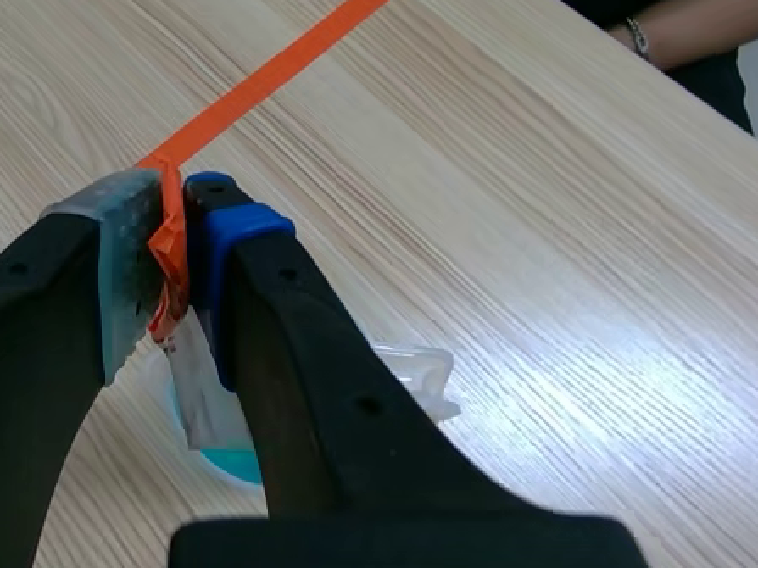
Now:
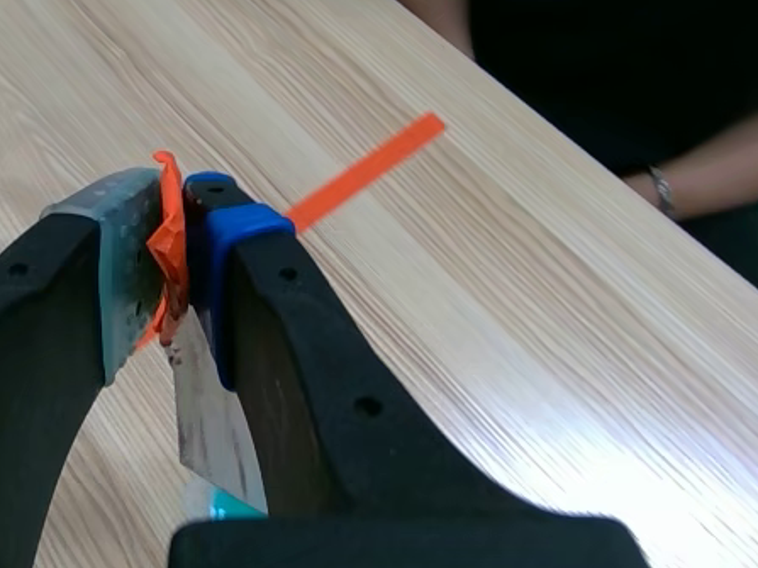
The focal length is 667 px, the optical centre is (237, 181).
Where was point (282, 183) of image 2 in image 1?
[235, 53]
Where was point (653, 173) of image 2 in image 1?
[629, 24]
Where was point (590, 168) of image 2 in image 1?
[564, 15]
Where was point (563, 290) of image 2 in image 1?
[539, 142]
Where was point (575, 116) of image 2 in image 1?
out of view
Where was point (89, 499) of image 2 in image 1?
hidden
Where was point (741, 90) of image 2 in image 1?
out of view
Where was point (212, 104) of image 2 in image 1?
out of view
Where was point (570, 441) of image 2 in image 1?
[550, 293]
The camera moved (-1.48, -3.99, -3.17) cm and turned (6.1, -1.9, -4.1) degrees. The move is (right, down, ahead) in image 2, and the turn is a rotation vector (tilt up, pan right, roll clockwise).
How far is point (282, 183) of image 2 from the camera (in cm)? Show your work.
Match in image 1: (235, 53)
Lens distortion: small
With the camera's turn undone = (235, 53) rotated by (-6.1, 1.9, 4.1) degrees = (264, 126)
Parallax in y = 126 - 183 = -57 px
Pixels from centre = 126 - 181 = -55 px
Depth = (focal length * move down - pixels from centre * move ahead) / parallax = (667 * (-3.99) - (-55) * (-3.17)) / (-57) = (-2661.33 - 174.35) / (-57) = -2835.68 / (-57) = 49.7 cm
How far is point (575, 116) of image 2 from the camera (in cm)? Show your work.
Match in image 1: out of view, so can't triangulate
Depth: about 61.9 cm
